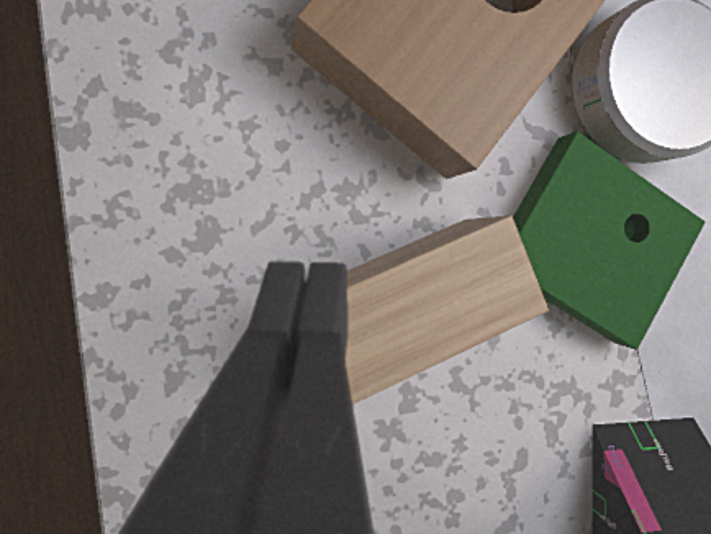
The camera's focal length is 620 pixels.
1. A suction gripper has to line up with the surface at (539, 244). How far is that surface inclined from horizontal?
0 degrees
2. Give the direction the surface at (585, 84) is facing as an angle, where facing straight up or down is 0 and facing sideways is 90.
90 degrees
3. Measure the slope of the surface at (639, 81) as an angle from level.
0 degrees
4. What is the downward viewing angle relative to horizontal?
81 degrees
